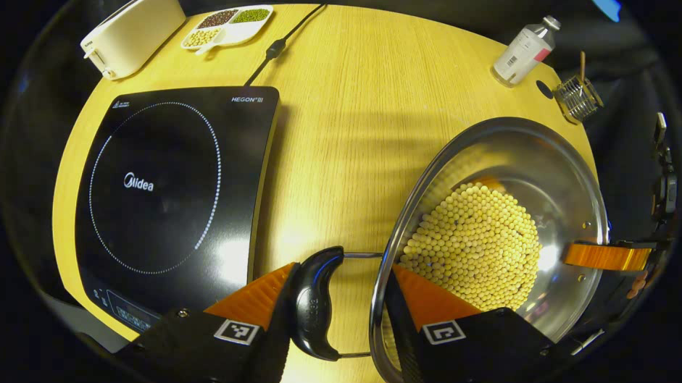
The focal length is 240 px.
Find the distance between the black induction cooktop at x=168, y=189 and the camera. [centimetres] -> 17.5 centimeters
Who is nearer to the camera, the desk at x=356, y=116 or the surface at x=343, y=310? -> the surface at x=343, y=310
Report the depth difference of the surface at x=315, y=180 with respect to the surface at x=472, y=187. [centimetres] -> 5.5 centimeters
